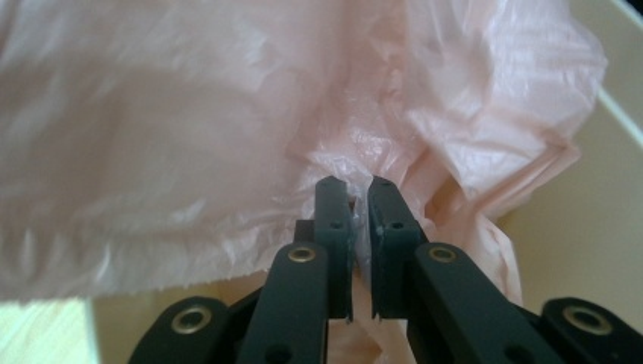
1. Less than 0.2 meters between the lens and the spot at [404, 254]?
yes
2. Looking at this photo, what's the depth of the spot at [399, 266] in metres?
approx. 0.077 meters
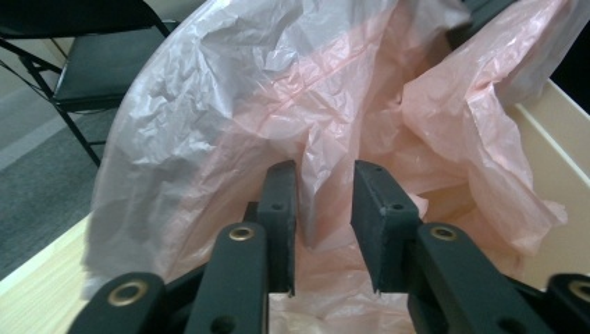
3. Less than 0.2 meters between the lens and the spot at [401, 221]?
yes
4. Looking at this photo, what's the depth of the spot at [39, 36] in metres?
approx. 0.788 meters
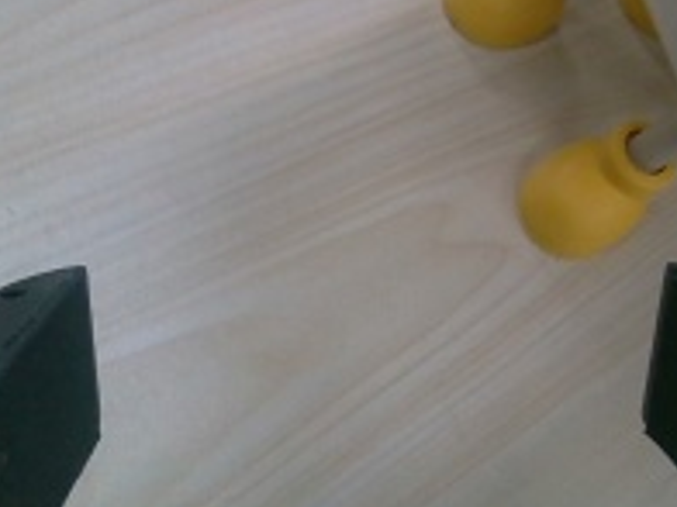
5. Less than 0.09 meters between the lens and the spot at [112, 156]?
no
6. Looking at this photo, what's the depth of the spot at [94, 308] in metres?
approx. 0.192 meters
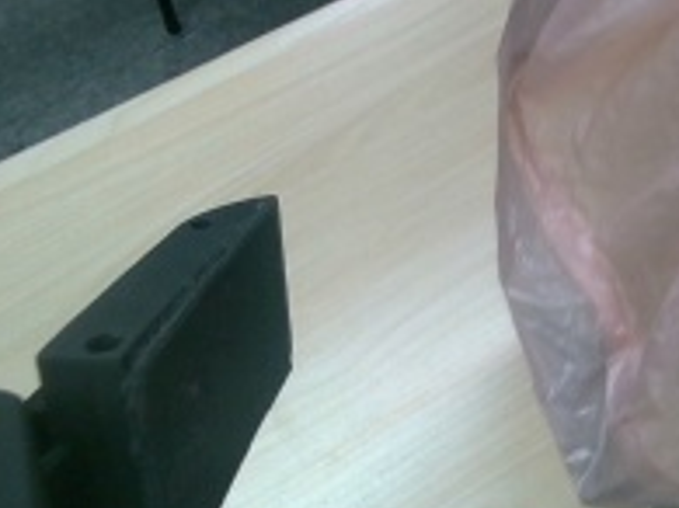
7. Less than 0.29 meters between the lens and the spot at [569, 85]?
yes
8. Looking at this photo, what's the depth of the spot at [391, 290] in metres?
approx. 0.459 meters
